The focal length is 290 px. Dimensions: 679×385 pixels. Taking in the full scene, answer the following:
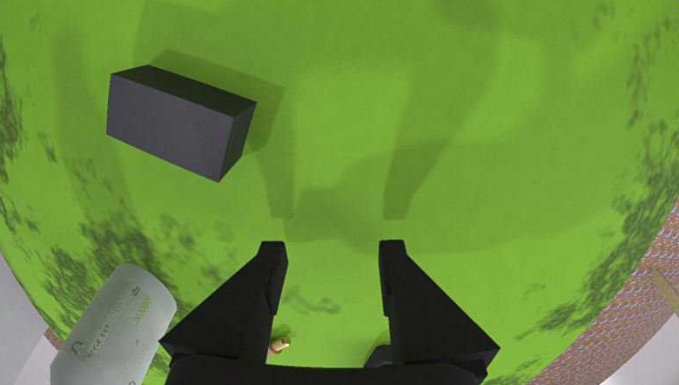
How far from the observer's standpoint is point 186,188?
0.419ft

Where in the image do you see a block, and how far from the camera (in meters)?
(178, 119), 0.086 meters

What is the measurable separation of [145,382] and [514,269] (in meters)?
0.486

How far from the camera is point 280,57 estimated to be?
98 mm

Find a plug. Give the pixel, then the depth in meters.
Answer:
(278, 346), 0.173 meters

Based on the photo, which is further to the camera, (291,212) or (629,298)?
(629,298)

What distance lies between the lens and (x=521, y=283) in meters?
0.149

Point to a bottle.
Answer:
(113,339)

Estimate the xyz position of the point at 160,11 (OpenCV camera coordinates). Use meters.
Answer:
(-0.075, -0.074, 0.087)

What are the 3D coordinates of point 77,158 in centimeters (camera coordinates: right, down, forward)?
(-15.7, -2.0, 12.2)

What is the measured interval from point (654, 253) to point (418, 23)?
2.407 m

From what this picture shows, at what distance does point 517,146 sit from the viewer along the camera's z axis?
108 mm

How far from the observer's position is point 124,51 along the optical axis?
95 millimetres

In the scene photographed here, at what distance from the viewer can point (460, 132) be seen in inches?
4.25

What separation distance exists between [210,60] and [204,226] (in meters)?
0.082

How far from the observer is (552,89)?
9.4cm

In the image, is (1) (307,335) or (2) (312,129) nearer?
(2) (312,129)

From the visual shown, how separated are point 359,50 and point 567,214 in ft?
0.446

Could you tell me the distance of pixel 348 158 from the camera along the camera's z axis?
116mm
